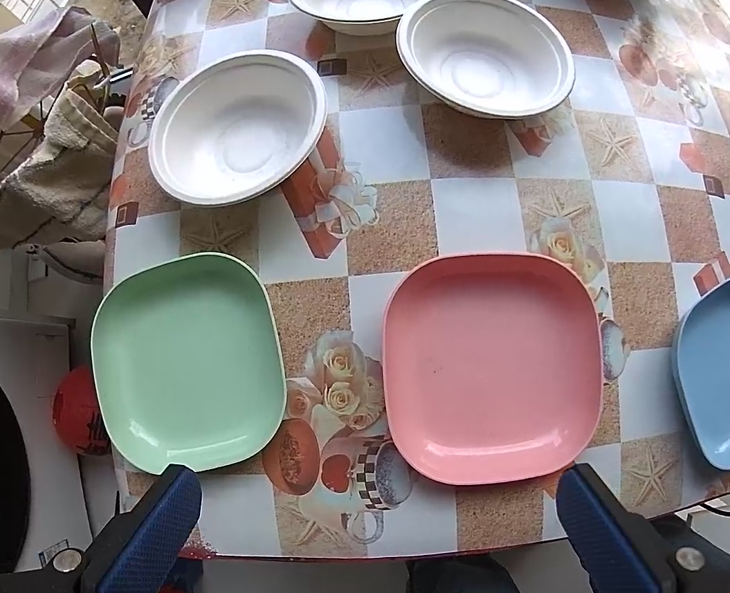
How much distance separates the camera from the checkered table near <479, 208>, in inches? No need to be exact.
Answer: 11 inches.
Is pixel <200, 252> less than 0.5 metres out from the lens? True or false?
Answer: True.
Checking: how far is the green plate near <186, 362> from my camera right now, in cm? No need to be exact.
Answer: 28 centimetres.
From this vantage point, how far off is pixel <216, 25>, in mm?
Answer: 335 millimetres.
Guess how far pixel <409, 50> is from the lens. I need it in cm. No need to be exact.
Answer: 26 centimetres.
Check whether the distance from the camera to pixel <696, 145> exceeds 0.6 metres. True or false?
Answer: False.
